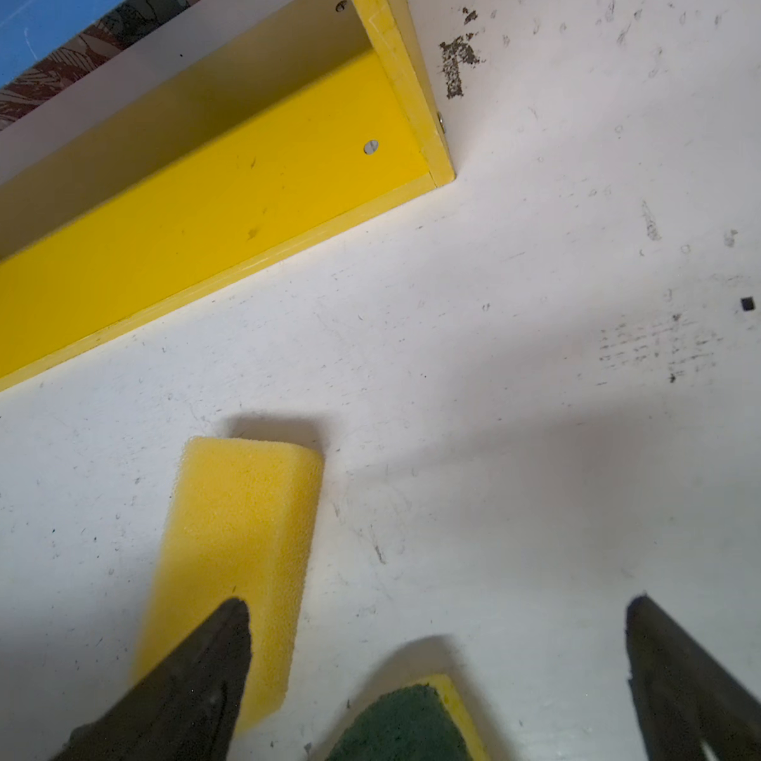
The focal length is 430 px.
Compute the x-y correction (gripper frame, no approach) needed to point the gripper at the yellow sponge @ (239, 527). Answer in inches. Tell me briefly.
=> It's 3.6 inches left and 2.4 inches down.
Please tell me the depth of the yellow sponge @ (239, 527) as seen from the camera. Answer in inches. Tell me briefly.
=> Depth: 7.8 inches.
